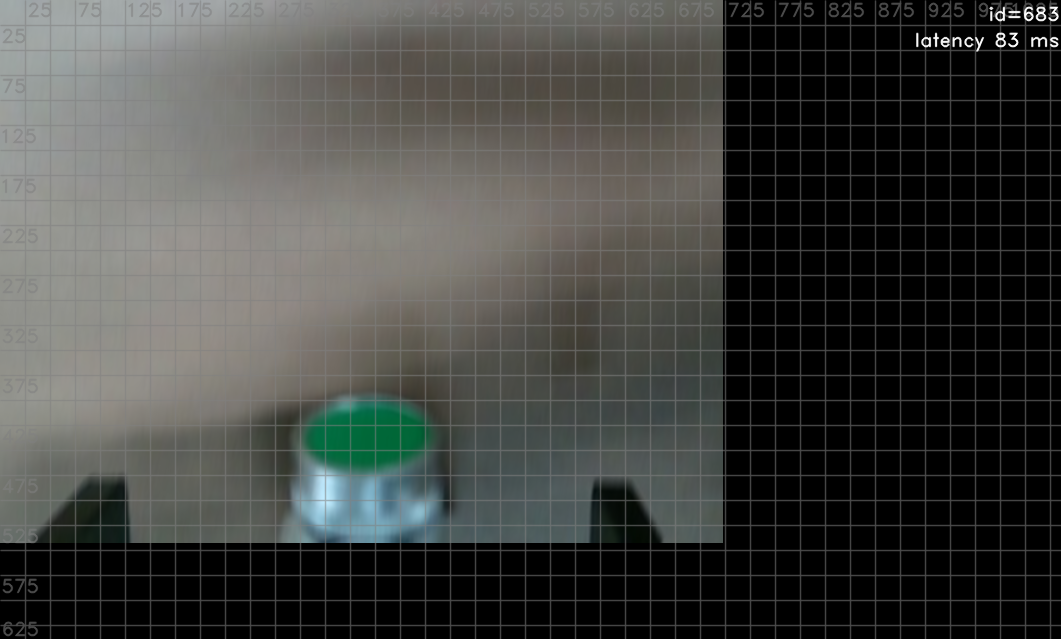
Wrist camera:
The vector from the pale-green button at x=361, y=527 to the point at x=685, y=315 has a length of 3.0 inches.
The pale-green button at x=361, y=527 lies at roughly 5.9 inches from the camera.
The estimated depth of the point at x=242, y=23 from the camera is 5.4 inches.
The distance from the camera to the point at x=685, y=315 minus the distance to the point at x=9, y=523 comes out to -1.0 inches.
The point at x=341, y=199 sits 6.0 inches from the camera.
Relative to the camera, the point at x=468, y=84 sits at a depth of 5.6 inches.
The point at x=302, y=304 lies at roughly 6.3 inches from the camera.
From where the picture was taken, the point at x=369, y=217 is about 6.0 inches away.
